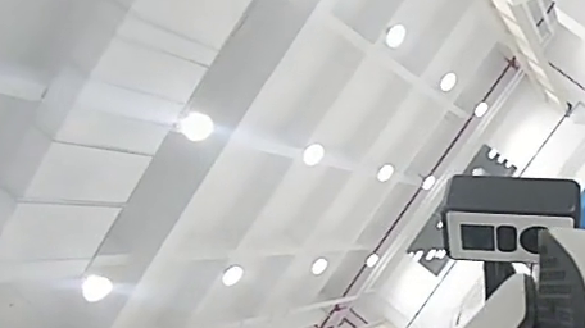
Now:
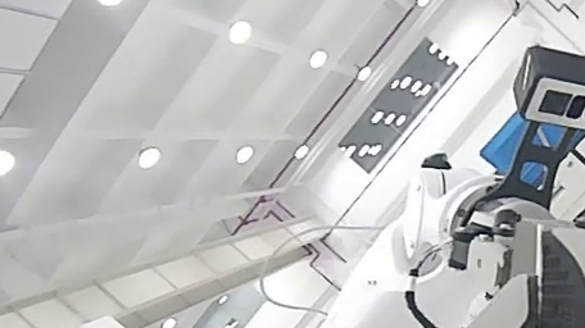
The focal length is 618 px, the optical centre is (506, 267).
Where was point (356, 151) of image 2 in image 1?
[423, 256]
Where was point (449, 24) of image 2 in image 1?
[506, 130]
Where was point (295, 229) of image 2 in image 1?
out of view
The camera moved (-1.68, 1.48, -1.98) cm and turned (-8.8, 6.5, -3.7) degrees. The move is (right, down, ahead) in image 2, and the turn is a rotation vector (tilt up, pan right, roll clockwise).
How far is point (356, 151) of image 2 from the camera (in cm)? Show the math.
Same point in image 1: (423, 256)
Lens distortion: small
With the camera's turn undone = (423, 256) rotated by (8.8, -6.5, 3.7) degrees = (352, 151)
Parallax in x = 352 - 356 = -4 px, too small to triangulate
Estimated depth: about 741.4 cm
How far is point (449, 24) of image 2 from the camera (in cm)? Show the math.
Same point in image 1: (506, 130)
Lens distortion: small
With the camera's turn undone = (506, 130) rotated by (8.8, -6.5, 3.7) degrees = (446, 23)
Parallax in x = 446 - 449 = -3 px, too small to triangulate
Estimated depth: about 727.4 cm
